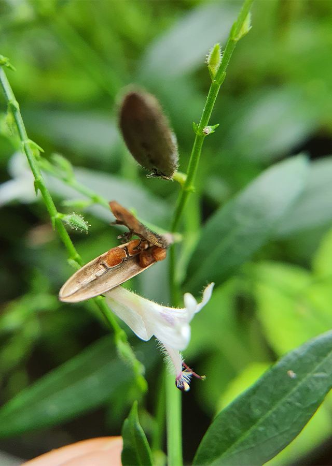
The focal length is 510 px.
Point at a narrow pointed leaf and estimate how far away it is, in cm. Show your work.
Pixel: (245, 222)
Edges: (186, 290), (305, 157)
Apparent span = √((305 − 186)² + (290 − 157)²) = 178 px
Real span ≈ 4.1 cm
Distance = focal length × real span / apparent span = 510 × 4.1 / 178 = 11.7 cm
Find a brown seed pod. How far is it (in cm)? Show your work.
Pixel: (148, 133)
Edges: (129, 91), (168, 179)
Apparent span = √((168 − 129)² + (179 − 91)²) = 96 px
Real span ≈ 1.5 cm
Distance = focal length × real span / apparent span = 510 × 1.5 / 96 = 8.0 cm
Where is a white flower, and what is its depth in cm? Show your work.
Pixel: (160, 323)
Edges: (113, 288), (200, 377)
Apparent span = √((200 − 113)² + (377 − 288)²) = 124 px
Real span ≈ 2.0 cm
Distance = focal length × real span / apparent span = 510 × 2.0 / 124 = 8.2 cm
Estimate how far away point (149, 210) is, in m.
0.140
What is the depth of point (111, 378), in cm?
12.2
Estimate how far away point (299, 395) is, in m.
0.085
